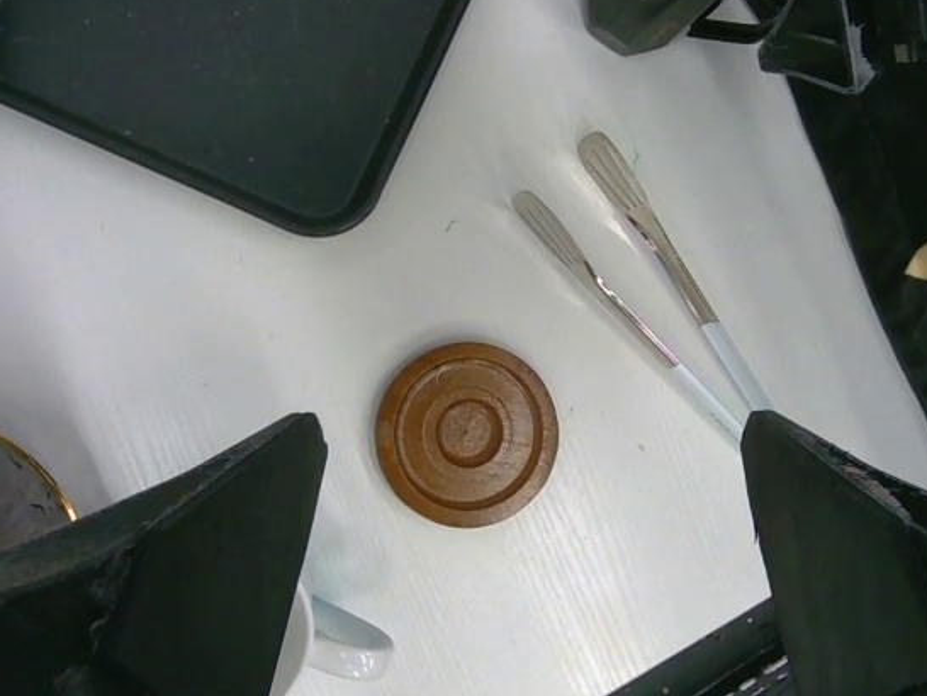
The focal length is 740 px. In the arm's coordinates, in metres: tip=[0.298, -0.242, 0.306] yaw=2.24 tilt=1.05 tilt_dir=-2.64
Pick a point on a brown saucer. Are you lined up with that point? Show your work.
Brown saucer: pixel (466, 433)
Where the gripper would land if lowered straight down: (392, 432)
Offset right in the picture ~ 0.043 m
Offset up in the picture ~ -0.001 m
Picture right, in the arm's axes = (cos(yaw), sin(yaw)) = (cos(2.24), sin(2.24)) = (-0.620, 0.784)
Picture up, in the arm's axes = (-sin(yaw), cos(yaw)) = (-0.784, -0.620)
Move = offset right * picture right + offset up * picture up = 0.043 * (-0.620, 0.784) + (-0.001) * (-0.784, -0.620) = (-0.026, 0.034) m
Target = tip + move = (0.298, -0.242) + (-0.026, 0.034) = (0.272, -0.208) m
Length of the move = sqrt((-0.026)**2 + 0.034**2) = 0.043 m
Lined up (within 0.02 m)? 0.043 >= 0.02, so no
